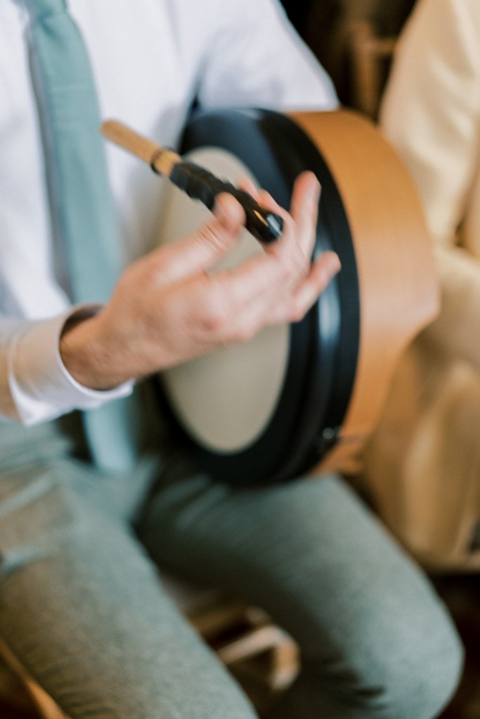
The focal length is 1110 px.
**Question:** Give me the range from the camera to the black grip on stick at [213, 186]. Reply in plain English.
**Answer:** Around 91.9 centimetres.

**Question:** Compute the depth of the bodhran drum at [348, 323] in camera coordinates. Reply in plain English.
**Answer:** 106.2 centimetres, roughly.

**Question:** Between the black grip on stick at [213, 186] and the drum's tan wooden rim at [377, 259], how far is it? Reply in plain English.
**Answer:** It comes to 22.6 centimetres.

**Question:** quick q: the drum's tan wooden rim at [377, 259] under 70 centimetres from the cam?
**Answer:** no

**Question:** Quick one: depth of the drum rim at [304, 335]? Reply in plain English.
**Answer:** Looks like 106.4 centimetres.

**Question:** How far away from the viewer does the spot at pixel [290, 128] sit? Reply in plain English.
**Answer:** 110.3 centimetres.

**Question:** 60 centimetres — is the shirt cuff at [50, 373] closer than that to the camera?
**Answer:** no

